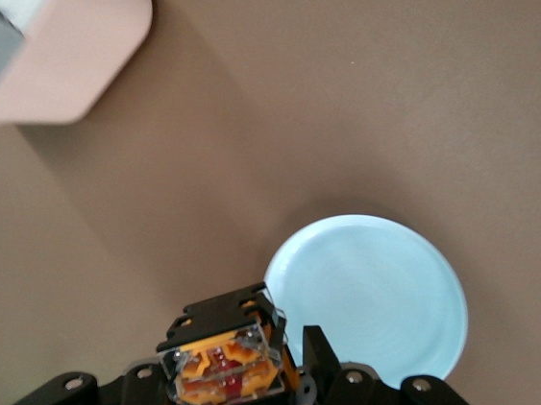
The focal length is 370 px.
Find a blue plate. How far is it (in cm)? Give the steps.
Location: (359, 276)
Edges: (266, 273), (466, 321)
Size in pixels = √((466 - 266)² + (321 - 273)²) = 206 px
Actual size ≈ 18.4 cm
Depth = focal length · actual size / size in pixels = 370 · 18.4 / 206 = 33.0 cm
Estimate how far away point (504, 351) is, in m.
0.326
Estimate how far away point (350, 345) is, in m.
0.361
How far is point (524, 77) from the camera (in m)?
0.296
